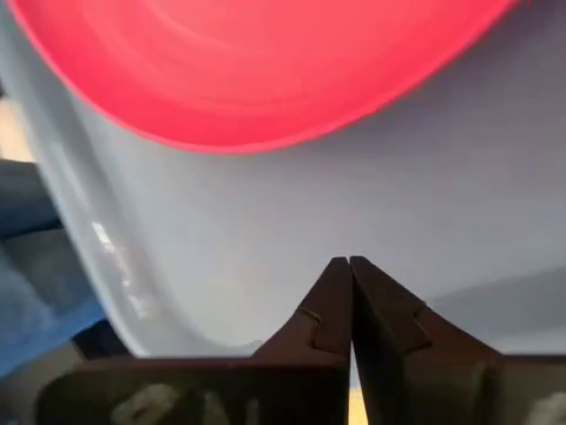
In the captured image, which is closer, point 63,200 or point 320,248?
point 320,248

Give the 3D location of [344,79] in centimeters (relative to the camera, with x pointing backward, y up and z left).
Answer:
(-14.2, 5.0, -2.4)

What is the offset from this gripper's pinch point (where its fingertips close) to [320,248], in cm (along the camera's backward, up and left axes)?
(-6.6, 0.2, 0.4)

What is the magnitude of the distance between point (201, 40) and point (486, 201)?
0.462 feet

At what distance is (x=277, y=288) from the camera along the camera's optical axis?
0.192 metres

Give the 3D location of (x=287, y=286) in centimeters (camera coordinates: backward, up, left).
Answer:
(-18.9, -3.6, -0.2)

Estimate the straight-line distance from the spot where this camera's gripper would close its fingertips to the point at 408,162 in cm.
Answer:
5.8

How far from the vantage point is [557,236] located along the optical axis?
122mm

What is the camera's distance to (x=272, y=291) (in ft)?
0.636

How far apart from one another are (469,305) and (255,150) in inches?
3.97

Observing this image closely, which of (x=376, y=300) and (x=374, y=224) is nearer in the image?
(x=376, y=300)

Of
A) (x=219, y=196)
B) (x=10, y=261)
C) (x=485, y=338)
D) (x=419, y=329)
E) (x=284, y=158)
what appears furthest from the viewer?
(x=10, y=261)

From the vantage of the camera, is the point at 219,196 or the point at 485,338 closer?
the point at 485,338

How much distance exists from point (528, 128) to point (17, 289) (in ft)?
2.776

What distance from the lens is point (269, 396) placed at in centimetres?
3.5

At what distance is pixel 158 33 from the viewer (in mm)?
186

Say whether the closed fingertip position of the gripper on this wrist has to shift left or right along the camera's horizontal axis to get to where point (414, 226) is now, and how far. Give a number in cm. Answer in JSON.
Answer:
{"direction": "right", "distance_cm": 3.1}

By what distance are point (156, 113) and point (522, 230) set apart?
0.153 m

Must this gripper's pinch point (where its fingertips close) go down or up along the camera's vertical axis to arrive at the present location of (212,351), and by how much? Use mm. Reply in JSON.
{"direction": "down", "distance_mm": 61}

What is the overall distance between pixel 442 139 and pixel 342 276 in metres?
0.077

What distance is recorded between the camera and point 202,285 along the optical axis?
0.720ft

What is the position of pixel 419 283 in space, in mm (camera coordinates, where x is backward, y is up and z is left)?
(-152, -29, -56)

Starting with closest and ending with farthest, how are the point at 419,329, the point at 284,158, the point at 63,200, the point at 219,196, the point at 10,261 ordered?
the point at 419,329, the point at 284,158, the point at 219,196, the point at 63,200, the point at 10,261

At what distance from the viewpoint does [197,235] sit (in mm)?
212

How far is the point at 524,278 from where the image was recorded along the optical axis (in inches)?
5.09

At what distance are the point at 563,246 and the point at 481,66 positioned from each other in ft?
0.221

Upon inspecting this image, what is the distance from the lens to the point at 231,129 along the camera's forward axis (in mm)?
156
